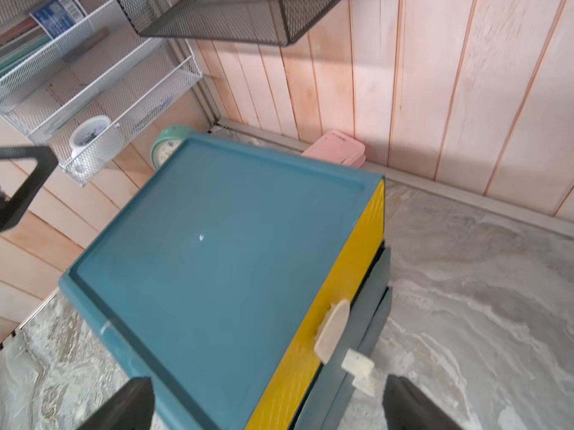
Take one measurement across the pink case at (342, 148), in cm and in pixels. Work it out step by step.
True span ~ 9.6 cm
Edges: (314, 142), (364, 153)
Span in the image = sqrt((364 - 314)**2 + (153 - 142)**2) = 51 px
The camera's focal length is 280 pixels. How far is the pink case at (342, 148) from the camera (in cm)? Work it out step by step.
Depth = focal length * true span / span in the image = 280 * 9.6 / 51 = 52.7 cm
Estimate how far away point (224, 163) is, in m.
0.26
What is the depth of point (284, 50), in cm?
50.5
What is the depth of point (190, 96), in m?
0.68
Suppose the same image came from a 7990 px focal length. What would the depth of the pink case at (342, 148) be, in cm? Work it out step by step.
Depth = focal length * true span / span in the image = 7990 * 9.6 / 51 = 1504.0 cm
